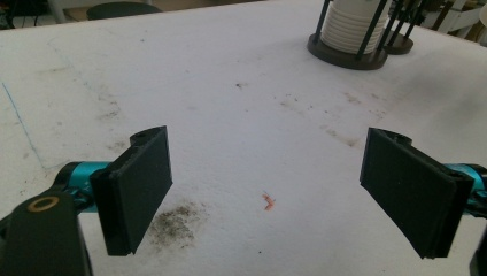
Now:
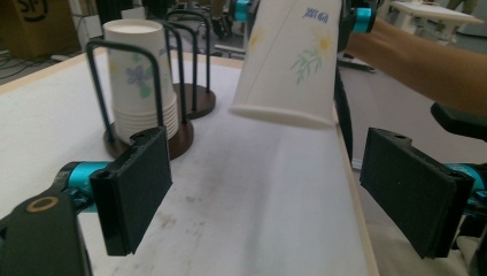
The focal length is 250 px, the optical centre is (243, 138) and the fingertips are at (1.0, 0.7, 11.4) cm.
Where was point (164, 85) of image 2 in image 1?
[387, 4]
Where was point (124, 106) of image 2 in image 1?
[343, 5]
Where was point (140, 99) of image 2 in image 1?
[363, 1]
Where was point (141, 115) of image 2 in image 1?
[356, 18]
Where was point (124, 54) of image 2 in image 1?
out of view
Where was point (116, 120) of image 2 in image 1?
[328, 19]
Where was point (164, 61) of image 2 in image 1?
out of view
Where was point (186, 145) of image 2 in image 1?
[374, 65]
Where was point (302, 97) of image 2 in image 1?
out of view
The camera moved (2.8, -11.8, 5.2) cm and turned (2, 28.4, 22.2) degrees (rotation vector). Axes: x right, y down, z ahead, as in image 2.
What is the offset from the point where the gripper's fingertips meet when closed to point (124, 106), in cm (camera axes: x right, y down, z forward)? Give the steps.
Same point in image 1: (343, 5)
Lens distortion: small
Corrected for the turn = (343, 5) rotated by (-2, -28.4, -22.2) degrees = (163, 15)
Shift in y = 15 - 106 = -91 px
Pixels from centre = 15 - 138 = -123 px
Depth = (focal length · move down - pixels from centre · move ahead) / shift = (250 · (-11.8) - (-123) · 5.2) / (-91) = (-2950 - (-639.6)) / (-91) = -2310.4 / (-91) = 25.4 cm
Right of the camera = (x - centre x) · depth / focal length = (124 - 243) · 25.4 / 250 = -12.1 cm
Down from the camera = (y - centre y) · depth / focal length = (106 - 138) · 25.4 / 250 = -3.3 cm
From the fingertips = (right, down, depth) - fingertips = (-12.1, -3.3, 25.4) - (1.0, 0.7, 11.4) = (-13.1, -4.0, 14.0) cm
If I closed now, would that point be between the fingertips? no
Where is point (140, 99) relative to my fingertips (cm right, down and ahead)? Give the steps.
Same point in image 1: (363, 1)
Lens distortion: small
Corrected for the turn = (363, 1) rotated by (-2, -28.4, -22.2) degrees = (180, 9)
Shift in y = 9 - 99 = -90 px
Pixels from centre = 9 - 138 = -129 px
Depth = (focal length · move down - pixels from centre · move ahead) / shift = (250 · (-11.8) - (-129) · 5.2) / (-90) = (-2950 - (-670.8)) / (-90) = -2279.2 / (-90) = 25.3 cm
Right of the camera = (x - centre x) · depth / focal length = (140 - 243) · 25.3 / 250 = -10.4 cm
Down from the camera = (y - centre y) · depth / focal length = (99 - 138) · 25.3 / 250 = -3.9 cm
From the fingertips = (right, down, depth) - fingertips = (-10.4, -3.9, 25.3) - (1.0, 0.7, 11.4) = (-11.4, -4.6, 13.9) cm
If I closed now, would that point be between the fingertips? no
